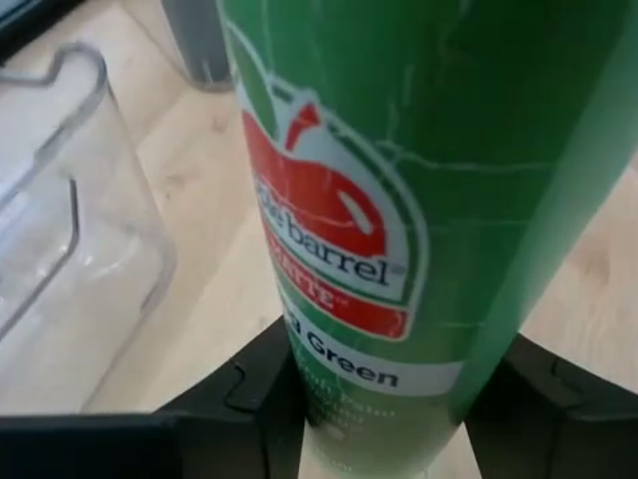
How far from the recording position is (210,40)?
0.279 meters

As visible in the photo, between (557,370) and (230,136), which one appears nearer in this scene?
(557,370)

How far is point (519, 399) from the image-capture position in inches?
2.66

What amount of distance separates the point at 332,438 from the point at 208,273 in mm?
149

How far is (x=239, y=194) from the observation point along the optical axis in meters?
0.251

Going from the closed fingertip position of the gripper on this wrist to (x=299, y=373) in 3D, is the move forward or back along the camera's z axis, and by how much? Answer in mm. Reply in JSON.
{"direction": "back", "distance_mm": 28}

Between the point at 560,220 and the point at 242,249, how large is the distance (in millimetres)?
194

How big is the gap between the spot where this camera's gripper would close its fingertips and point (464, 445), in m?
0.095

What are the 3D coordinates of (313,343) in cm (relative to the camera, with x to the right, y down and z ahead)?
(-0.1, 1.7, 6.9)

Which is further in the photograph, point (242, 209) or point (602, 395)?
point (242, 209)

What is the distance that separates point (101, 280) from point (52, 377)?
5.0 centimetres

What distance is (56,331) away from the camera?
20.8 centimetres

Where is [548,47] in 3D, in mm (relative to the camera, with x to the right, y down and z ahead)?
(18, -15, 32)

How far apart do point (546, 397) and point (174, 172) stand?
24.6 centimetres

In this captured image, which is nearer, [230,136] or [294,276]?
[294,276]

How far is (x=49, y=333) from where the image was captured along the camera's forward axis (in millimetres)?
208

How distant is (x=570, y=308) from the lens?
0.197 metres

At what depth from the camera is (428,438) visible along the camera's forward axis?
8.2cm

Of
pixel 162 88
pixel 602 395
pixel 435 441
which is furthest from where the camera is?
pixel 162 88

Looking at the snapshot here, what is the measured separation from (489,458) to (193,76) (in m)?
0.298

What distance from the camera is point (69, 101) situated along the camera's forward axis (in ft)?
1.025

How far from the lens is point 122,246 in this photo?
0.235 metres

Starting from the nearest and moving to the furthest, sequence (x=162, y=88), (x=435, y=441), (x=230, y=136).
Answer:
(x=435, y=441) < (x=230, y=136) < (x=162, y=88)

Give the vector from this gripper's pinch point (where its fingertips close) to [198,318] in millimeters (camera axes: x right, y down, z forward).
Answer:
(-71, 17, 98)

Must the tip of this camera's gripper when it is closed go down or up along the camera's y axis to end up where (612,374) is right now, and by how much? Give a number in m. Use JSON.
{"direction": "down", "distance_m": 0.038}

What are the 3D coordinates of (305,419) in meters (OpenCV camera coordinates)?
(-0.003, 0.038, 0.089)

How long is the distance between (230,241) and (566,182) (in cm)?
20.3
